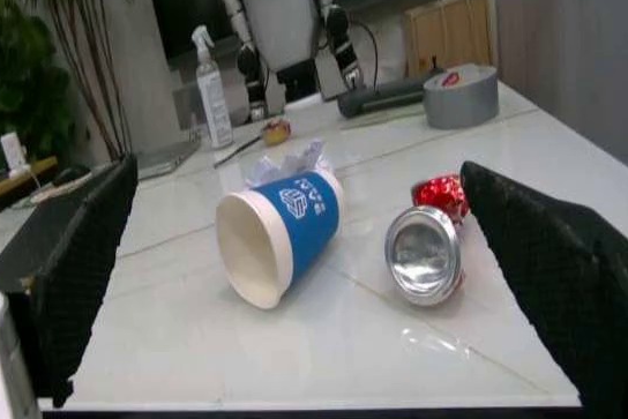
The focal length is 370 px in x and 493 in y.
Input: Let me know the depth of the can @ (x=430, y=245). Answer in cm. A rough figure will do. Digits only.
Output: 28
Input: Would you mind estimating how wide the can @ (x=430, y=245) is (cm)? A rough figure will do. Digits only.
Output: 5
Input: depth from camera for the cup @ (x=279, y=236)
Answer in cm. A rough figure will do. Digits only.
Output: 32
